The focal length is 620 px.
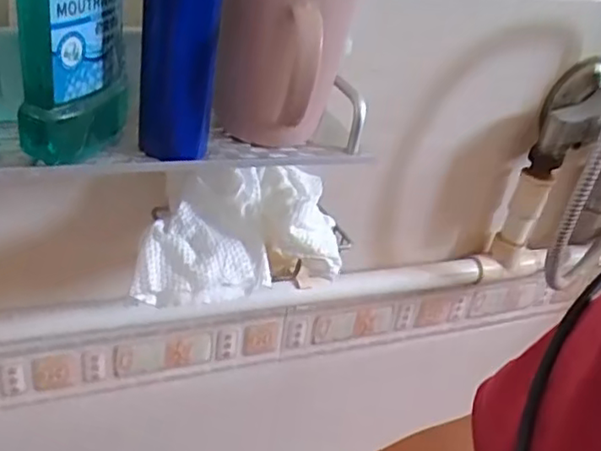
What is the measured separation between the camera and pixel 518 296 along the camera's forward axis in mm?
777

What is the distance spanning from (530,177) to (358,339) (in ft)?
0.800

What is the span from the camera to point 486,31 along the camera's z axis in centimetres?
58.5

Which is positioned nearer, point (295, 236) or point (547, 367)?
point (547, 367)

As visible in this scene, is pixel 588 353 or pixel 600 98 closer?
pixel 588 353

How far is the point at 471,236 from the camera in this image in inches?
27.85

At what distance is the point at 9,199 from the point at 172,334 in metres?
0.203

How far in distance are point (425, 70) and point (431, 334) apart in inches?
12.72

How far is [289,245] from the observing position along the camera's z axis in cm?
44.3

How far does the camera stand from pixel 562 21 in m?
0.624

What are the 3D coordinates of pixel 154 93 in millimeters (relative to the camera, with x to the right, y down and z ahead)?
(-84, -76, 358)

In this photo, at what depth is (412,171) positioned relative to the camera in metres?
0.610

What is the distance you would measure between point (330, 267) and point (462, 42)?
25.6cm

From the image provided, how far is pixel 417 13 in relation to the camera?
0.531m

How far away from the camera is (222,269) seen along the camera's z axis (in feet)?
1.408

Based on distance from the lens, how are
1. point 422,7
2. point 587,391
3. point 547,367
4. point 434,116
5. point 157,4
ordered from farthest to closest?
point 434,116 > point 422,7 > point 157,4 > point 547,367 > point 587,391

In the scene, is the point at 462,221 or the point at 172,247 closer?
the point at 172,247

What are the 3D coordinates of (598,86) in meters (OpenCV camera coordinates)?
(0.289, -0.134, 0.637)

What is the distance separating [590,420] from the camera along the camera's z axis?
0.225 metres

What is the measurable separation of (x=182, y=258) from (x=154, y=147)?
87 mm

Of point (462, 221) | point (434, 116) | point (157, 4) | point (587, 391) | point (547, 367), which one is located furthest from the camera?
point (462, 221)

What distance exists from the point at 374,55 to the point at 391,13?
0.034m

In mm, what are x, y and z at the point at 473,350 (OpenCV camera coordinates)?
(212, 154, 774)
